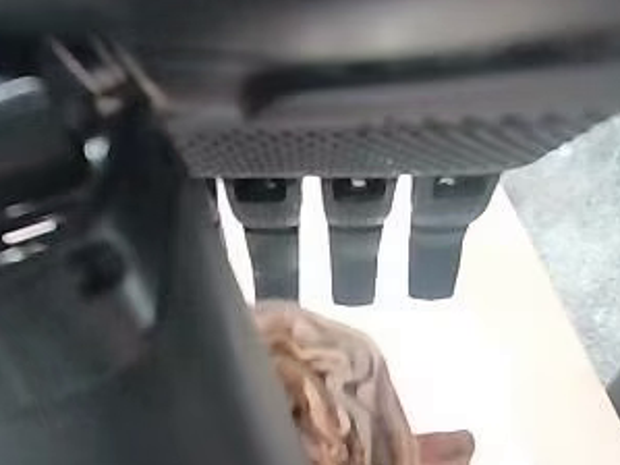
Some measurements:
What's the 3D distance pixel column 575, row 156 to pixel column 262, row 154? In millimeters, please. I'd say 741 millimeters.
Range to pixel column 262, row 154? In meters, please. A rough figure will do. About 0.08 meters from the camera.
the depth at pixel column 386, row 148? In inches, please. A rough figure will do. 3 inches, roughly.
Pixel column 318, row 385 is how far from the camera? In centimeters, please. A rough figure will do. Around 12 centimeters.
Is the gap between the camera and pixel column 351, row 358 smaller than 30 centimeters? Yes
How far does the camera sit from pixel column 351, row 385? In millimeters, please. About 125 millimeters from the camera.
